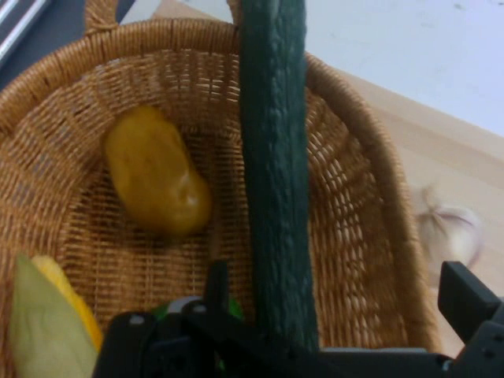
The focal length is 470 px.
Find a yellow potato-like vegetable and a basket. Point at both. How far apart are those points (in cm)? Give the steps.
Yellow potato-like vegetable: pixel (157, 180), depth ≈ 28.2 cm
Basket: pixel (371, 197), depth ≈ 29.1 cm
Offset in the image plane ≈ 12.9 cm
Depth offset = 29.1 − 28.2 = 0.9 cm
Distance = √(offset in the image plane² + depth offset²) = √(12.9² + 0.9²) = 12.9 cm
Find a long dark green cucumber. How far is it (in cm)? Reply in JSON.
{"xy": [275, 157], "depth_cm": 25.7}
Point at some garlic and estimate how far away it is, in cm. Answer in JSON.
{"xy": [453, 228], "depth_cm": 30.4}
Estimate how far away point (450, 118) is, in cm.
37.4
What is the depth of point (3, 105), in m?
0.278
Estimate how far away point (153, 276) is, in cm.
31.2
